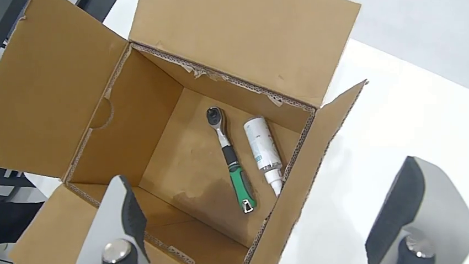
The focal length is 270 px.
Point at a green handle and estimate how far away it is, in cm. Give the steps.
Pixel: (244, 193)
Edge pixels: (233, 164), (250, 212)
Size in the image = √((250 - 233)² + (212 - 164)²) = 51 px
Real size ≈ 8.6 cm
Distance = focal length · real size / size in the image = 270 · 8.6 / 51 = 45.5 cm
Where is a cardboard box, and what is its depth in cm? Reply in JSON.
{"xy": [79, 104], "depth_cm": 35.9}
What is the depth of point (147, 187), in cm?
51.4
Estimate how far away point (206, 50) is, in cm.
34.2
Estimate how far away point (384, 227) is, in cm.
9.1
